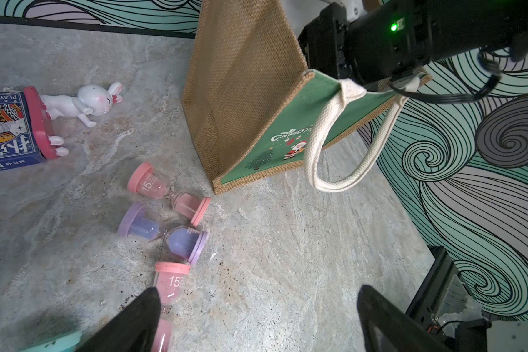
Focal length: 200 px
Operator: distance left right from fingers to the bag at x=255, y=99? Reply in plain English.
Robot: Centering the tool tip on the bag at x=255, y=99 calls for a sideways translation of 0.3 cm to the left.
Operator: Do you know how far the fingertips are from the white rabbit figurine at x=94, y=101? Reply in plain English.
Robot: From the fingertips, the distance to the white rabbit figurine at x=94, y=101 comes to 32.1 cm.
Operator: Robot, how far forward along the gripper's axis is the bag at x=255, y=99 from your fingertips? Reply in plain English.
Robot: Counting only the direction the gripper points, the bag at x=255, y=99 is ahead of the jaw tips by 15.1 cm.
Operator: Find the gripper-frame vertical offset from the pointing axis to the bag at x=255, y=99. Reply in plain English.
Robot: To line the gripper up with the bag at x=255, y=99 in its own frame, it must move 6.6 cm up.
